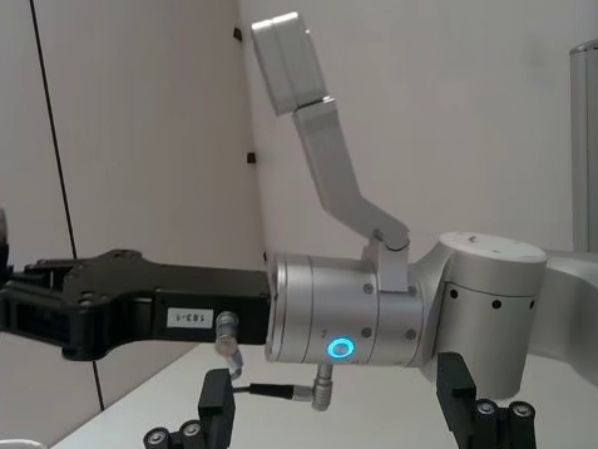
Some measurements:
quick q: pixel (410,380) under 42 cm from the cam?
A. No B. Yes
A
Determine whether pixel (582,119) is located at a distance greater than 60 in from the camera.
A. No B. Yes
A
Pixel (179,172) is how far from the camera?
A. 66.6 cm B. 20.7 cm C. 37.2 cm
A
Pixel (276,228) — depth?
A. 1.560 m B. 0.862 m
B
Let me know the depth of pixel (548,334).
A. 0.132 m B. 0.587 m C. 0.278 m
C
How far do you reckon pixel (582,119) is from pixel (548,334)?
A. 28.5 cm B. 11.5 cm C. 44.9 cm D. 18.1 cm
C
